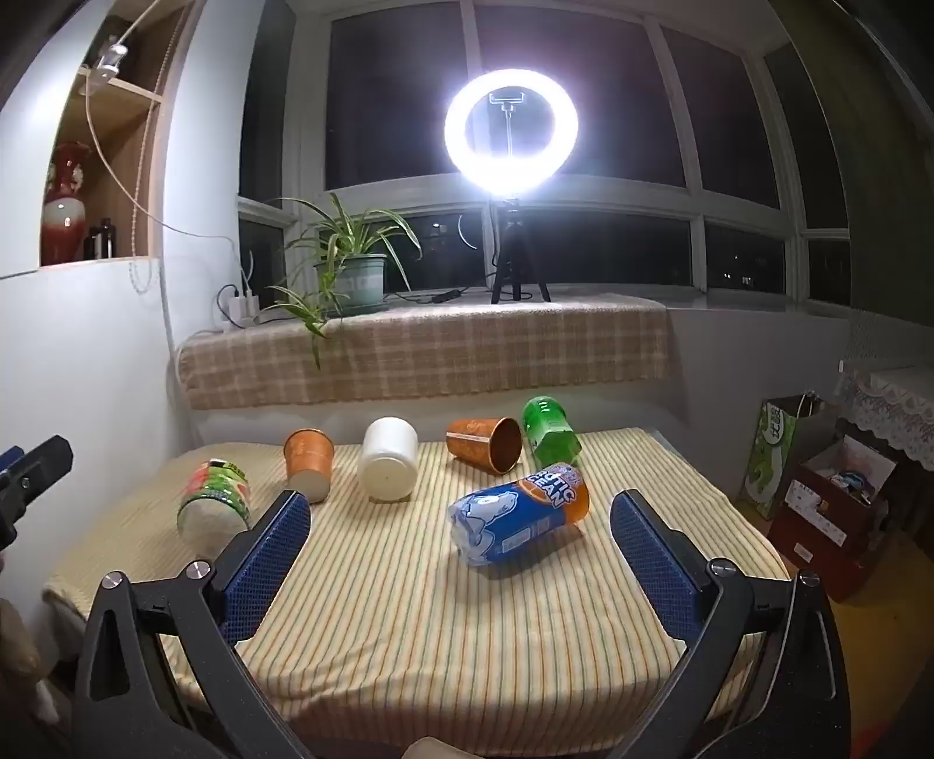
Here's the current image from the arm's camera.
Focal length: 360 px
Say how far the potted plant seen at x=335, y=254 is from the checked-cloth windowsill seen at x=462, y=349. Measure in mm.
Answer: 272
open gripper how much for the orange paper cup seen at x=488, y=444? Measure in mm.
Answer: 62
Tell me if the checked-cloth windowsill would slide into a 220mm opening without touching the sides. Return a boolean.
Answer: True
Between the orange paper cup seen at x=488, y=444 and the potted plant, which is nearer the lens?
Answer: orange paper cup
Length of the orange paper cup seen at x=488, y=444? Measure in mm.
Answer: 98
please estimate depth for the checked-cloth windowsill
Measure in mm.
Answer: 547
